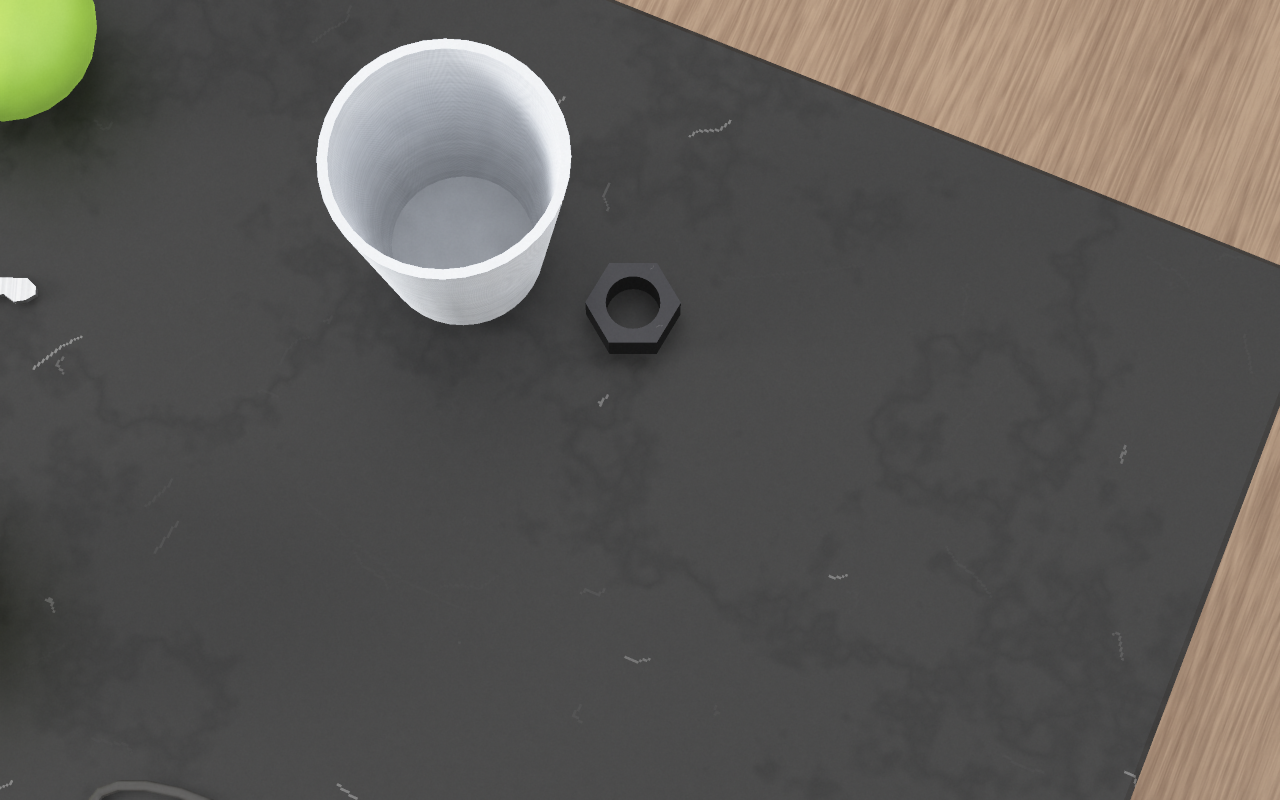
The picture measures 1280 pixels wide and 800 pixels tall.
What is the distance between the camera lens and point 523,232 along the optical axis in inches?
32.44

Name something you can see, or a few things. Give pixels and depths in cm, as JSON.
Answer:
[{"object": "nut", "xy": [624, 281], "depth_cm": 81.4}]

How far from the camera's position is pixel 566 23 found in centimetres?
84.6

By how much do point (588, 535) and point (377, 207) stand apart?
4.72 inches

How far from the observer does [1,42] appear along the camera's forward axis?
79.0 cm

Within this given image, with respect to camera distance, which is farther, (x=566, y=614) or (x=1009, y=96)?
(x=1009, y=96)

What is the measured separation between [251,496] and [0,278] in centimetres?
10.7

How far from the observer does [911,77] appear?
164.4 cm

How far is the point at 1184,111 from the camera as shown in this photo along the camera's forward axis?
1638 mm

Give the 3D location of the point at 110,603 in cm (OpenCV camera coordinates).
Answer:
(-16.2, 6.2, 79.9)

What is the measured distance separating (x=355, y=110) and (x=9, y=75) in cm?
11.6

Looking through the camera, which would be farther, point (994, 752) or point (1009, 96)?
point (1009, 96)

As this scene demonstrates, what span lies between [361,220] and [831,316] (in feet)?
0.496

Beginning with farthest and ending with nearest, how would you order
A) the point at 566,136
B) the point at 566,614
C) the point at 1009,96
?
the point at 1009,96 > the point at 566,614 > the point at 566,136

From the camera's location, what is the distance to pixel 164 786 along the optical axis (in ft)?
2.565

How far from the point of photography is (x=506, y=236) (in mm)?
824

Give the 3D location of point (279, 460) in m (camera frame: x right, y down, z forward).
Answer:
(-0.112, 0.019, 0.810)

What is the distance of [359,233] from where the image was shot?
0.764 metres
